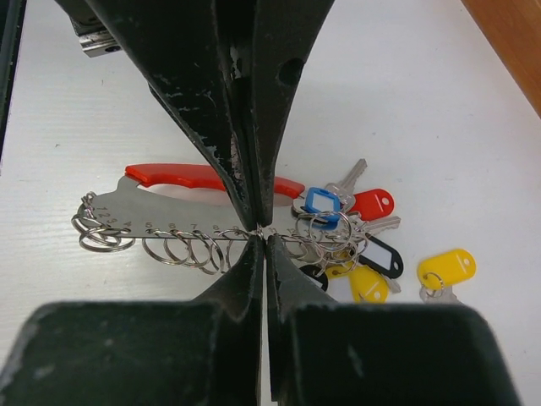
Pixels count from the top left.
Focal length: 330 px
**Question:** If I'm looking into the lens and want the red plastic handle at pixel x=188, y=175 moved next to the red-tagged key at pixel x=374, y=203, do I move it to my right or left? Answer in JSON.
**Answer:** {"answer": "left"}

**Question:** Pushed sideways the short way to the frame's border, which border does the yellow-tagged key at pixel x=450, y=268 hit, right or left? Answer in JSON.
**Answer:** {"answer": "right"}

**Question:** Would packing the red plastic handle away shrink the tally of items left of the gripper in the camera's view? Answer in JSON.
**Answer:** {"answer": "yes"}

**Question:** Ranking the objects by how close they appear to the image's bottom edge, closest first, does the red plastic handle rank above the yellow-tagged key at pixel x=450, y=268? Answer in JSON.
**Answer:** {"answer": "no"}

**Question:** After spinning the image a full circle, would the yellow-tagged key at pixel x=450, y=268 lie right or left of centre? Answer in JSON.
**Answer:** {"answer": "right"}

